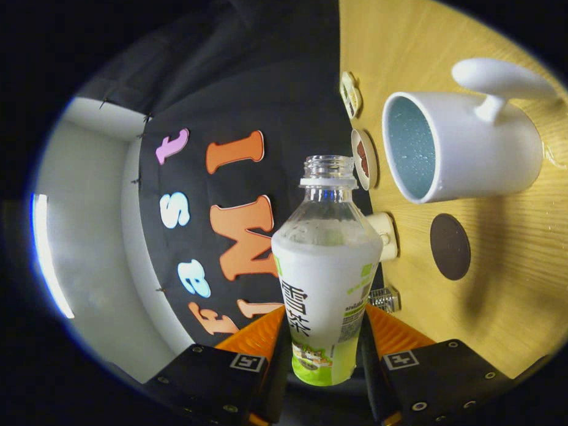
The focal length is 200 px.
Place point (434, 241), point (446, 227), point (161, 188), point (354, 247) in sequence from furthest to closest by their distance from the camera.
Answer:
point (161, 188)
point (434, 241)
point (446, 227)
point (354, 247)

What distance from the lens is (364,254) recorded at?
0.256 ft

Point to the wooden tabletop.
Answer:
[515,288]

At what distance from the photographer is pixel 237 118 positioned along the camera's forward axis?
811 millimetres

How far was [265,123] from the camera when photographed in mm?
761

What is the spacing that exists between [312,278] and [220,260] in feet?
2.693

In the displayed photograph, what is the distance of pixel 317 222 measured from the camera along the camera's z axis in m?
0.089

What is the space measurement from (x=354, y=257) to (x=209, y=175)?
0.873 m

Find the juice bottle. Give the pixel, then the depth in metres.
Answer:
(325,270), 0.078 metres

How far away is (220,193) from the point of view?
2.677 ft

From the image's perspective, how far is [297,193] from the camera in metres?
0.706

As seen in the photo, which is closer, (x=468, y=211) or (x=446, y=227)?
(x=468, y=211)

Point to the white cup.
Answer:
[460, 147]

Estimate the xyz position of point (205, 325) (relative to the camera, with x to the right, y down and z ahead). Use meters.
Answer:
(-0.486, 0.704, 0.908)

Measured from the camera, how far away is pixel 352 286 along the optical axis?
0.081 metres

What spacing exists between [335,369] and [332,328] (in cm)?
6.2

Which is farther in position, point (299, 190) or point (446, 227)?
point (299, 190)

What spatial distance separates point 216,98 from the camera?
87.4 cm

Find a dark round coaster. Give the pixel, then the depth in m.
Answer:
(449,247), 0.156 m

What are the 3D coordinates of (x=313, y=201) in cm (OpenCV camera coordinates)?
(1.4, -0.6, 9.6)

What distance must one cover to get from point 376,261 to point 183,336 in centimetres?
161.3
